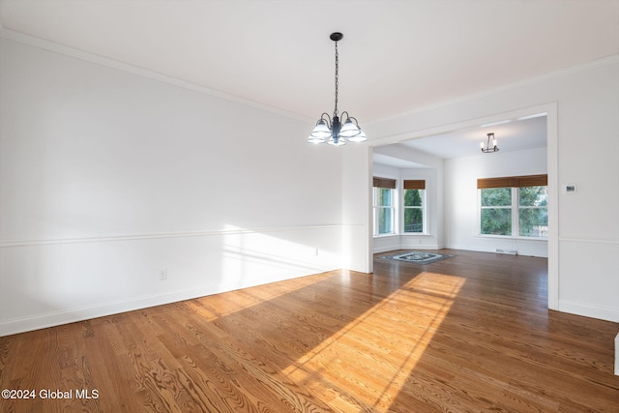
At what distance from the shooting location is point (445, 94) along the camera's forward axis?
405 cm

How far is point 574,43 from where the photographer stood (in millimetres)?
2826

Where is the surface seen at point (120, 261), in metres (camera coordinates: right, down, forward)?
(-2.10, 0.61, 3.24)

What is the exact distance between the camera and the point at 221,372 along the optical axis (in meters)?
2.08

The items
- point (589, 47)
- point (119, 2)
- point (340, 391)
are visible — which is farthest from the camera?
point (589, 47)

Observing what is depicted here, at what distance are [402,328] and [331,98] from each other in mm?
3170

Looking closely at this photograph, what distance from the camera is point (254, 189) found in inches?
174

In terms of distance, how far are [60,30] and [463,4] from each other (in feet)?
11.7

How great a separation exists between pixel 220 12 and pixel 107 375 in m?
2.90

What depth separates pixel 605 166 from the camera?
122 inches

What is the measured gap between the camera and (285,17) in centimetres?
250

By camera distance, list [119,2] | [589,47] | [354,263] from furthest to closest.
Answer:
[354,263], [589,47], [119,2]

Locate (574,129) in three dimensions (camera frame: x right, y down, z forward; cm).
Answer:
(298, -87, 328)

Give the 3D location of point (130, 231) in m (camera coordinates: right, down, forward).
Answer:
(-2.03, 0.28, 3.31)

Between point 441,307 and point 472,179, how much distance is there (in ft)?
20.4

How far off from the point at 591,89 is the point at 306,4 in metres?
3.24

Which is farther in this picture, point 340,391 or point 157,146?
point 157,146

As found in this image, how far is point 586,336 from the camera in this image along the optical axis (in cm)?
269

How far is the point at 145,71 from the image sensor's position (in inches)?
135

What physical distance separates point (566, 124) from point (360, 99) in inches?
97.1

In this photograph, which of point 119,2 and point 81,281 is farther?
point 81,281

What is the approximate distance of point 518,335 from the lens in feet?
8.93

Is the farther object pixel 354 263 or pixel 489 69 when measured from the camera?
pixel 354 263
